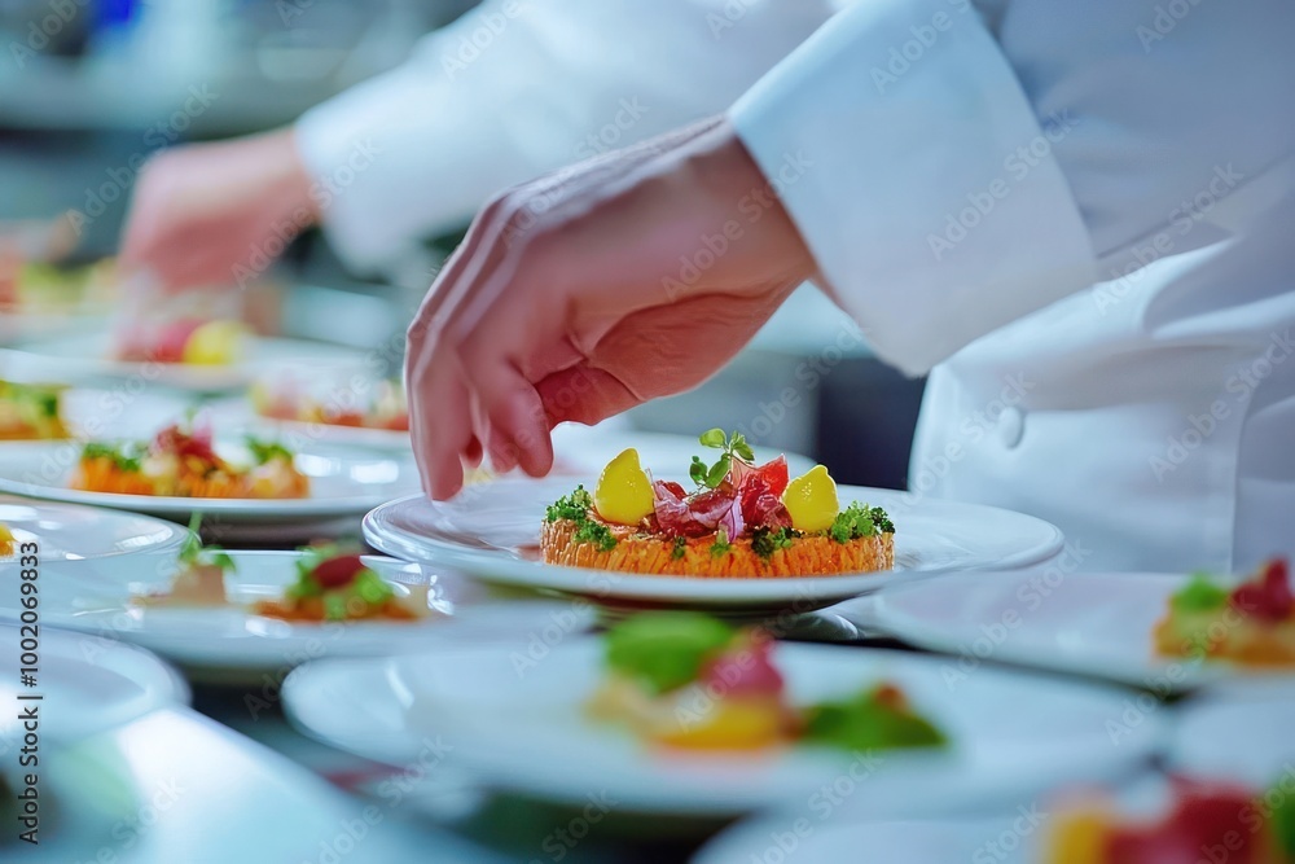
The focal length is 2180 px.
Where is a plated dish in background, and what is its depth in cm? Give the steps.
Location: (723, 780)
Endpoints: (289, 709), (1150, 741)
Apparent size = √((1150 − 289)² + (741 − 709)²) = 862 px
True size ≈ 25.0 cm
Depth = focal length × true size ÷ apparent size = 2180 × 25.0 ÷ 862 = 63.2 cm
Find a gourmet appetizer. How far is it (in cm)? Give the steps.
Location: (733, 692)
Endpoints: (606, 663), (943, 738)
Apparent size = √((943 − 606)² + (738 − 663)²) = 345 px
True size ≈ 10.3 cm
Depth = focal length × true size ÷ apparent size = 2180 × 10.3 ÷ 345 = 65.1 cm
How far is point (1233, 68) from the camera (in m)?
0.858
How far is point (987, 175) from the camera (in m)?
0.848
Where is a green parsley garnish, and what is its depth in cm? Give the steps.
Location: (869, 724)
Endpoints: (806, 719), (943, 733)
Apparent size = √((943 − 806)² + (733 − 719)²) = 138 px
True size ≈ 4.0 cm
Depth = focal length × true size ÷ apparent size = 2180 × 4.0 ÷ 138 = 63.2 cm
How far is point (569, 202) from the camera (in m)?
0.865
